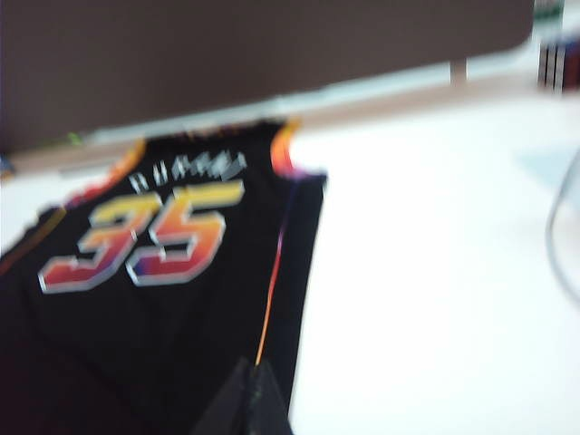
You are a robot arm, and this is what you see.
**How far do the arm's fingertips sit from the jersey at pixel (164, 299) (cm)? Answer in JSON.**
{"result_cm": 31.4}

